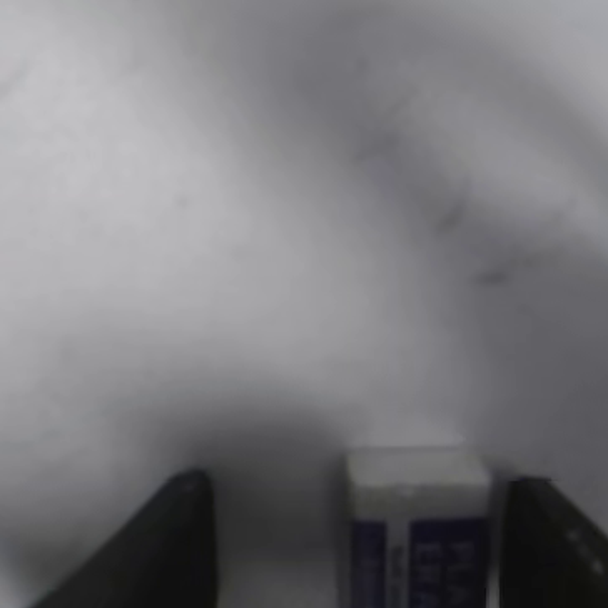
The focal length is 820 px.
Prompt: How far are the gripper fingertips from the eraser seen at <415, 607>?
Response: about 0.4 in

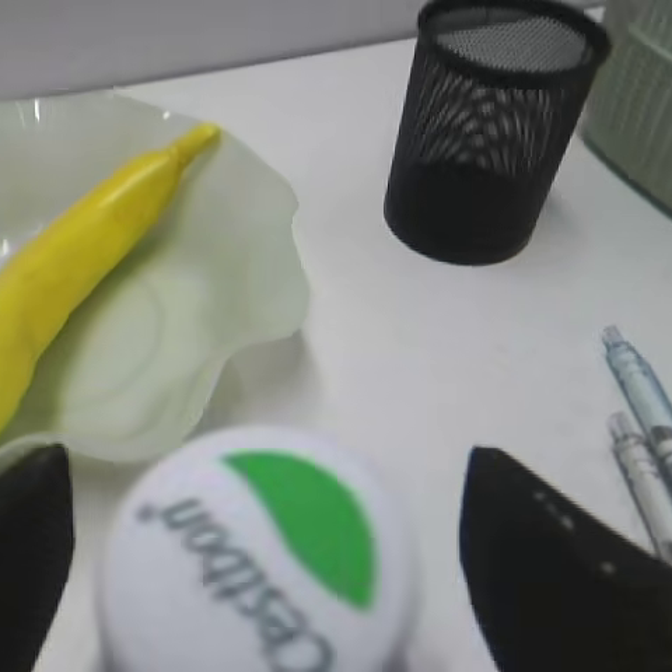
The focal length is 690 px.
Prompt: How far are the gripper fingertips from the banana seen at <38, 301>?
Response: about 6.8 in

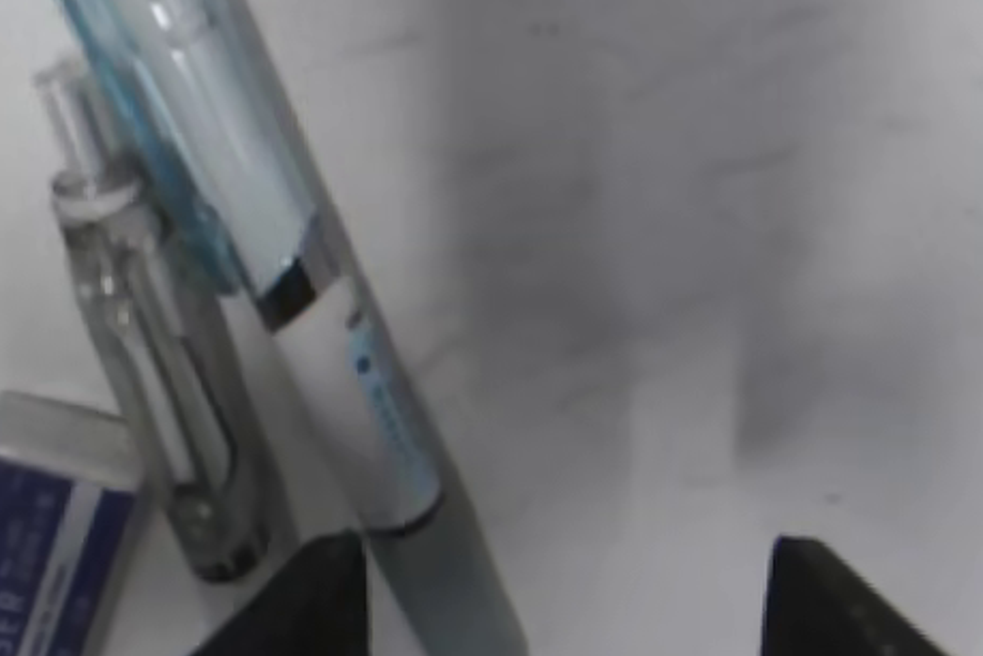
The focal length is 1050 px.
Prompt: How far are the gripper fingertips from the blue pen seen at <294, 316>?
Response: about 2.0 in

